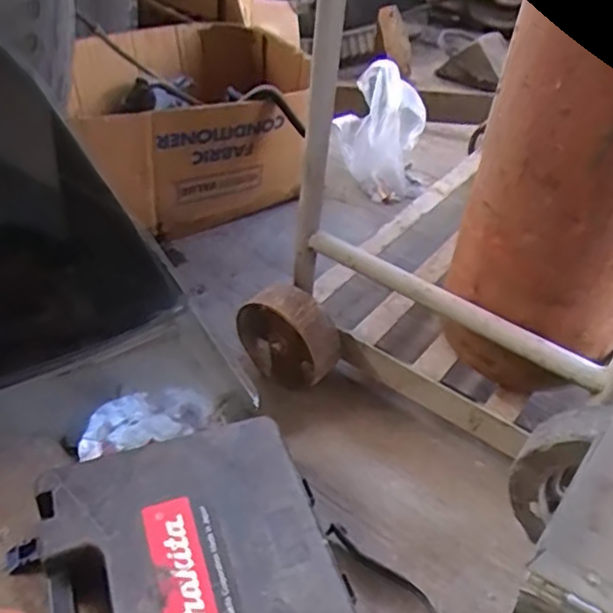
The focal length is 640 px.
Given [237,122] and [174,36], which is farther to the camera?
[174,36]

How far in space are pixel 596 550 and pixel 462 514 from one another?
0.241m

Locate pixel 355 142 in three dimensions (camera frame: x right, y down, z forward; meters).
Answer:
(0.085, -0.281, 1.090)

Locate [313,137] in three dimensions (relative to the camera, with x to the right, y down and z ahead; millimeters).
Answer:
(7, -177, 666)

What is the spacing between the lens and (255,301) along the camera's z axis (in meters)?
0.803

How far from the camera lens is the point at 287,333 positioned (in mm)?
817

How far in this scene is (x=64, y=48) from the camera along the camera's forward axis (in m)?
0.730

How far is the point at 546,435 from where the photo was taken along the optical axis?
0.617 meters

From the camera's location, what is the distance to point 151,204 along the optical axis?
0.978 metres

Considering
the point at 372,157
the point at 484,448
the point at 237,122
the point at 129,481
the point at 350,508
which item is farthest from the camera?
the point at 372,157

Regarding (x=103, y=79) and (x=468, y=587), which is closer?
(x=468, y=587)

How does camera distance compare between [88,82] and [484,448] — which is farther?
[88,82]

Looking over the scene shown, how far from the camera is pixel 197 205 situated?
102.6cm

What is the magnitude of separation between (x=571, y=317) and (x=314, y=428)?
13.37 inches

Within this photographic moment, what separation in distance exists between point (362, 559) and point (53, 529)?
32.0cm

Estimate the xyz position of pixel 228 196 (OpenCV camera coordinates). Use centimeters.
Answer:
(-12.7, -17.9, 103.9)

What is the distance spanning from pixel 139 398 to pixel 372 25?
1.049 meters

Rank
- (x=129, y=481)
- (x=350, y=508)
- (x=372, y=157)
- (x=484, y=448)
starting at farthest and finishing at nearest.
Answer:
(x=372, y=157) > (x=484, y=448) > (x=350, y=508) > (x=129, y=481)

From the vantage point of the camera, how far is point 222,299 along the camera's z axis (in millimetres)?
938

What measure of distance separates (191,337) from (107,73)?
2.195 ft

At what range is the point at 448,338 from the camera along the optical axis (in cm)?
77.7

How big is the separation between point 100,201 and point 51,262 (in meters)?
0.154

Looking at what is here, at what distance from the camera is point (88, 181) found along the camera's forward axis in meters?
1.257
